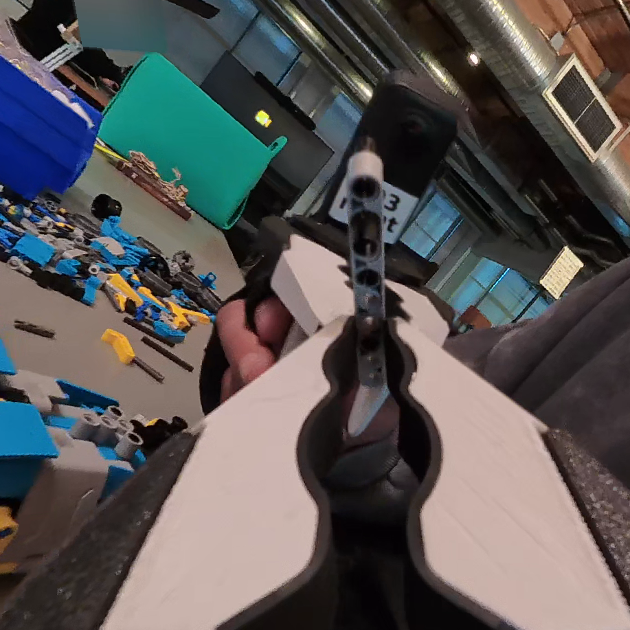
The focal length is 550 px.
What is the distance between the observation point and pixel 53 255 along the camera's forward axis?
499mm

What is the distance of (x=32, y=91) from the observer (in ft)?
1.848

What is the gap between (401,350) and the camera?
12.0cm

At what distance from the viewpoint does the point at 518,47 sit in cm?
379.1

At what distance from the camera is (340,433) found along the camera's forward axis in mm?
107

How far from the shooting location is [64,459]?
0.185 m

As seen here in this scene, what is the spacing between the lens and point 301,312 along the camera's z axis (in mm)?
176

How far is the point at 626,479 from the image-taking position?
10.75 inches

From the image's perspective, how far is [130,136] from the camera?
1.538 meters
